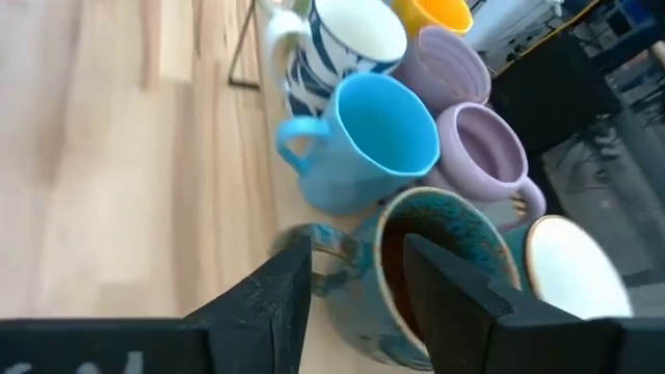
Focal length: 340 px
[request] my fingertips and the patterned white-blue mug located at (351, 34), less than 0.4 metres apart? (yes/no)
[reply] Yes
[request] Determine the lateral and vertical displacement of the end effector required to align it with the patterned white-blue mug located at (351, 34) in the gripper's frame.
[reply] 0.005 metres right, 0.075 metres up
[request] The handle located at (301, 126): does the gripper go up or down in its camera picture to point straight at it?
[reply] Up
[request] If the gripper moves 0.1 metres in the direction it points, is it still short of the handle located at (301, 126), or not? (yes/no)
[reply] Yes
